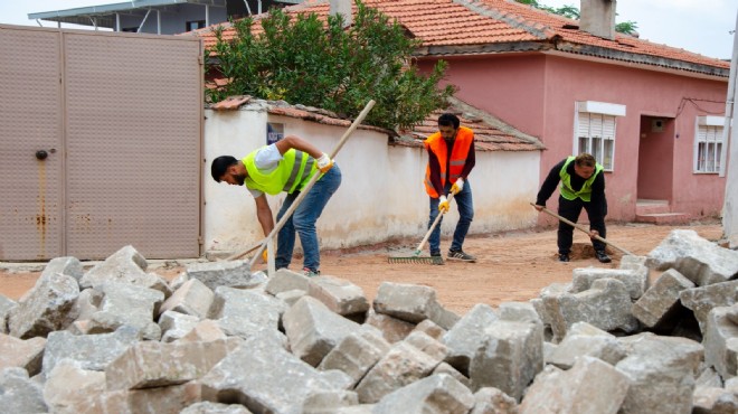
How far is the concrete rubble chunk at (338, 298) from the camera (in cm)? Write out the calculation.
Endpoints: (310, 278), (368, 309)
True span ≈ 38.1 cm
Apparent span = √((368 - 310)² + (309 - 278)²) = 66 px
Focal length ≈ 910 px
Distance from the camera = focal length × true span / apparent span = 910 × 38.1 / 66 = 525.3 cm
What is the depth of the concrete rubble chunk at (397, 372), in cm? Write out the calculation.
Endpoints: (364, 403), (419, 349)
True span ≈ 34.3 cm
Apparent span = √((419 - 364)² + (403 - 349)²) = 77 px
Distance from the camera = focal length × true span / apparent span = 910 × 34.3 / 77 = 405.4 cm
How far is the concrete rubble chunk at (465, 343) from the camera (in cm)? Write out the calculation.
Endpoints: (483, 304), (451, 365)
True span ≈ 34.2 cm
Apparent span = √((483 - 451)² + (365 - 304)²) = 69 px
Distance from the camera = focal length × true span / apparent span = 910 × 34.2 / 69 = 451.0 cm
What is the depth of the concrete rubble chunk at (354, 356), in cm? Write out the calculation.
Endpoints: (367, 325), (324, 371)
True span ≈ 29.1 cm
Apparent span = √((367 - 324)² + (371 - 325)²) = 63 px
Distance from the camera = focal length × true span / apparent span = 910 × 29.1 / 63 = 420.3 cm
